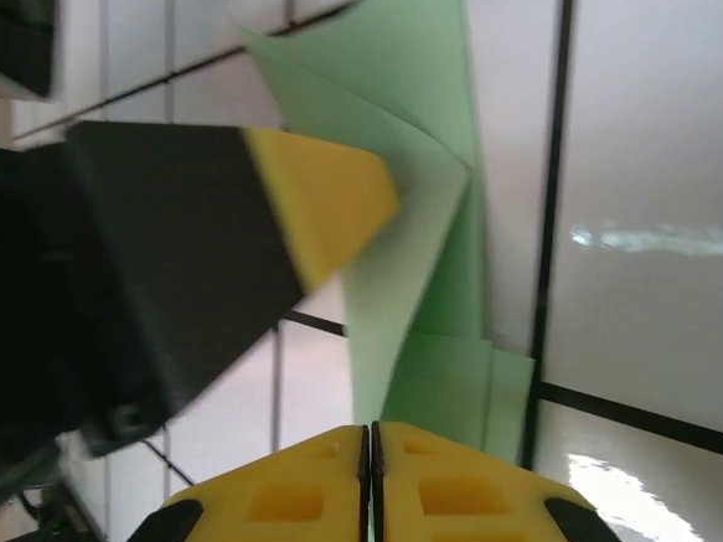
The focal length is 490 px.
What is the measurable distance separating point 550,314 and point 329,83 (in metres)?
0.099

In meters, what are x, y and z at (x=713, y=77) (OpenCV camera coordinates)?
(0.062, -0.034, 0.085)

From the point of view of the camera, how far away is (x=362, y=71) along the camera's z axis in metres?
0.146

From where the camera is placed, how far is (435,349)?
0.429ft

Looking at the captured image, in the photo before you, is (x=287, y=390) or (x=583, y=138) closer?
(x=583, y=138)

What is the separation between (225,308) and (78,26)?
357mm

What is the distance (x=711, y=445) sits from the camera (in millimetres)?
88

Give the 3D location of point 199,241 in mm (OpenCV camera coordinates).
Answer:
(-30, -6, 91)

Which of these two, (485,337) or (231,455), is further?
(231,455)

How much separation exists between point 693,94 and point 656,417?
60 millimetres

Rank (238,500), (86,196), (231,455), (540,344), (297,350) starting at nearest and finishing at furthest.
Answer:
(238,500)
(86,196)
(540,344)
(297,350)
(231,455)

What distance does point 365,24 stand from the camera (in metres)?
0.144

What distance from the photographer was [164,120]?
0.811ft

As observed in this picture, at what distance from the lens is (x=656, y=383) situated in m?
0.094

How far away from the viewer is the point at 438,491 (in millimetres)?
71

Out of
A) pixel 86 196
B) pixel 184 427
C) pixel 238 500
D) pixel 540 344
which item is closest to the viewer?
pixel 238 500

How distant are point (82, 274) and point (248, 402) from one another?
0.120 m

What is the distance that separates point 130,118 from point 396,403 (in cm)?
23.6

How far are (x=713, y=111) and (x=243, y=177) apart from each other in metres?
0.085

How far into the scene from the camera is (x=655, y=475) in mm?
94

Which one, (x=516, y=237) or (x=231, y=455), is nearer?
(x=516, y=237)

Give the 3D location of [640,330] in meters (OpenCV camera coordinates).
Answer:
(0.054, 0.012, 0.095)

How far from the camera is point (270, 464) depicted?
0.073 m
